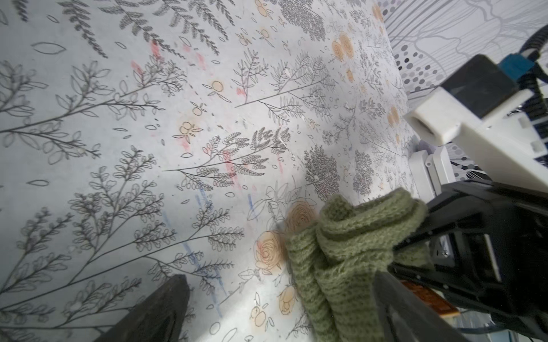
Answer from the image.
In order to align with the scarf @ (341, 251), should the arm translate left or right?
Right.
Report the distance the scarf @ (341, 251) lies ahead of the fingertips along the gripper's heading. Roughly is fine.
Approximately 1 inch.
